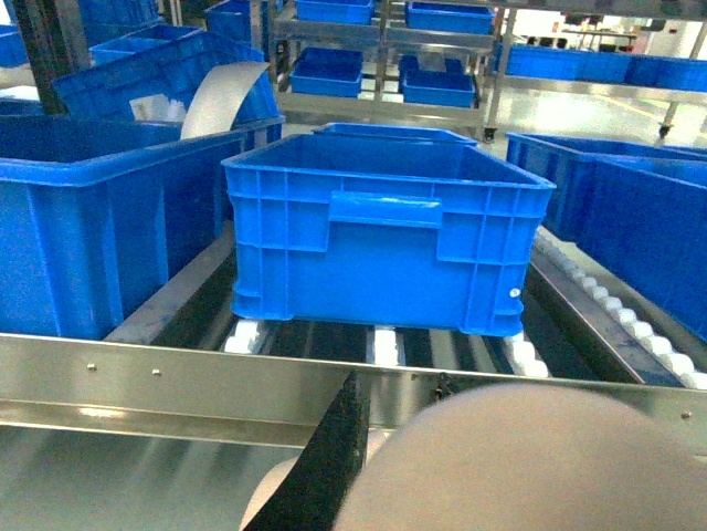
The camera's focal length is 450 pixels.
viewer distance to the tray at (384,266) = 18.3in
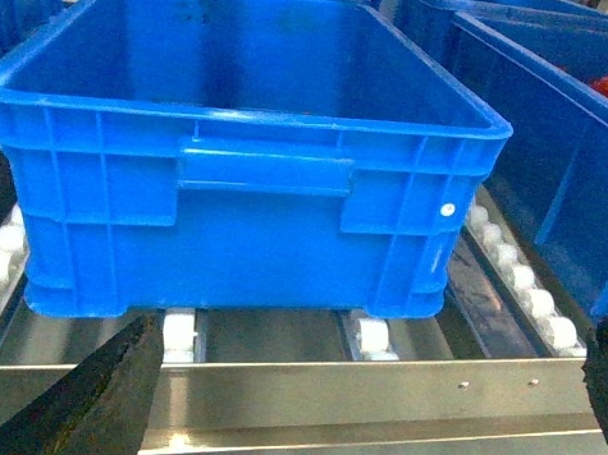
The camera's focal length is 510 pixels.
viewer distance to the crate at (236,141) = 11.7in
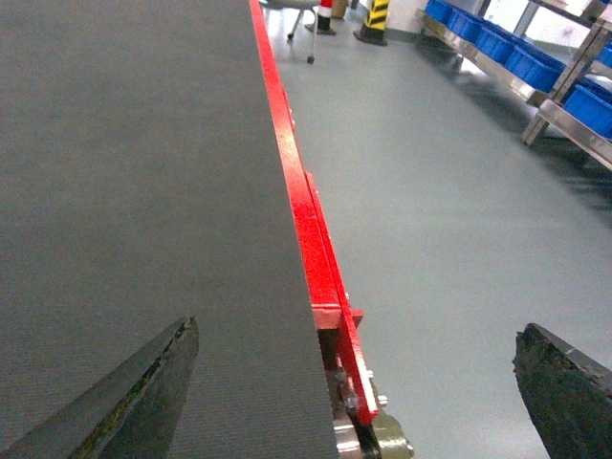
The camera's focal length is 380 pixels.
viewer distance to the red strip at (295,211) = 18.5in
